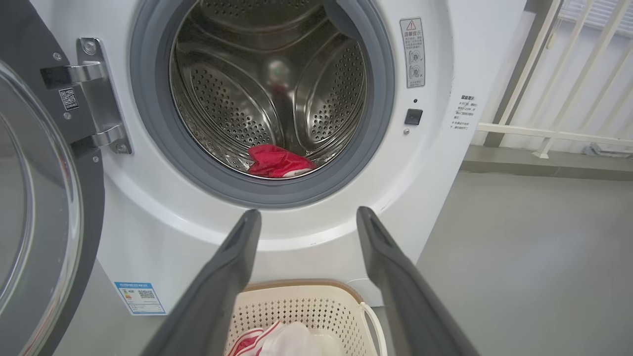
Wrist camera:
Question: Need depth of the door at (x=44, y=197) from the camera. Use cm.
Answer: Roughly 20.0 cm from the viewpoint.

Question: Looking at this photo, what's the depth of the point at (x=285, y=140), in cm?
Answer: Its depth is about 70.4 cm.

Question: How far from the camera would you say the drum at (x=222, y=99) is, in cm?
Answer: 64.2 cm.

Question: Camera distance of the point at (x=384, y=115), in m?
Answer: 0.335 m from the camera.

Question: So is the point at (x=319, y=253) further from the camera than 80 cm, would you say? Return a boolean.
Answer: False

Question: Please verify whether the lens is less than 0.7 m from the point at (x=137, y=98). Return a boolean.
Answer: True

